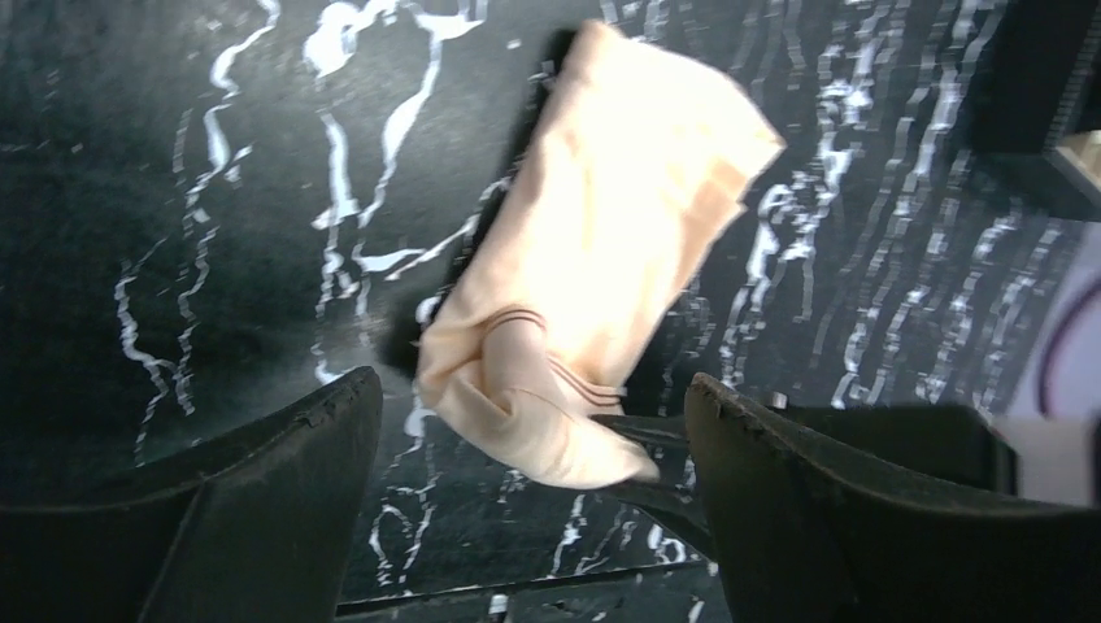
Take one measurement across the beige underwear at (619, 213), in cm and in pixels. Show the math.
Actual size: about 15.9 cm
Endpoints: (513, 468), (685, 57)
Size in pixels = sqrt((685 - 513)^2 + (468 - 57)^2) = 446 px
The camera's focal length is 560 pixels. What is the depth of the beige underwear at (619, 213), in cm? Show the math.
Depth = focal length * actual size / size in pixels = 560 * 15.9 / 446 = 20.0 cm
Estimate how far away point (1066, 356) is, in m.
0.608
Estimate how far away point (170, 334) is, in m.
0.152
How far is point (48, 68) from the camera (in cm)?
12.5
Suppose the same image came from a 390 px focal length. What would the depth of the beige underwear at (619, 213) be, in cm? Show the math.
Depth = focal length * actual size / size in pixels = 390 * 15.9 / 446 = 13.9 cm
